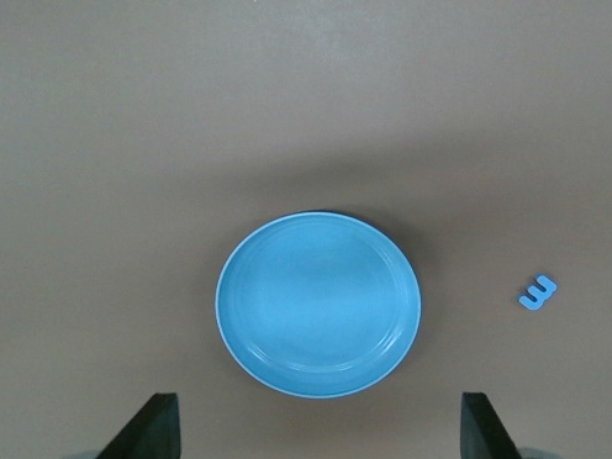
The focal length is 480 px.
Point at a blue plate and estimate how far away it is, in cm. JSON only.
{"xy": [318, 304], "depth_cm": 48.1}
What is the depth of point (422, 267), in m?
0.479
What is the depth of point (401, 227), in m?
0.467
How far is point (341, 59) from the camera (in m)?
0.423
